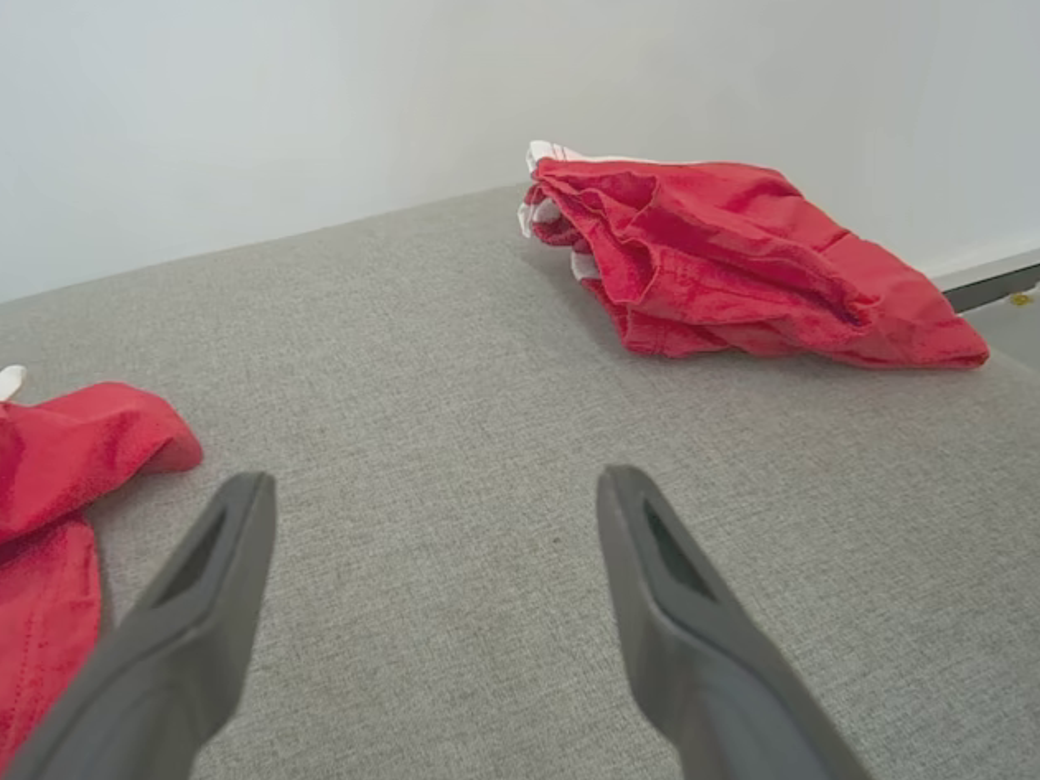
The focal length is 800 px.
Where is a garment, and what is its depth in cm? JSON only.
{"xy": [716, 264], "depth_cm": 30.9}
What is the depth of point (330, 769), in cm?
20.7
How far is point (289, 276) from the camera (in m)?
0.440
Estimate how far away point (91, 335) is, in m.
0.395
